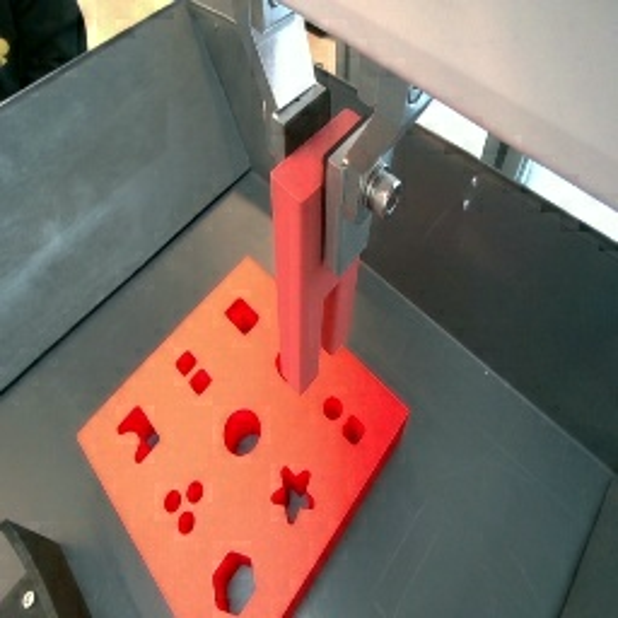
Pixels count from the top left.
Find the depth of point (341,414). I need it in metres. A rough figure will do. 0.37
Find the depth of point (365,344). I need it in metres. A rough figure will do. 0.44
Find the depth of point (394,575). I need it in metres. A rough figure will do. 0.34
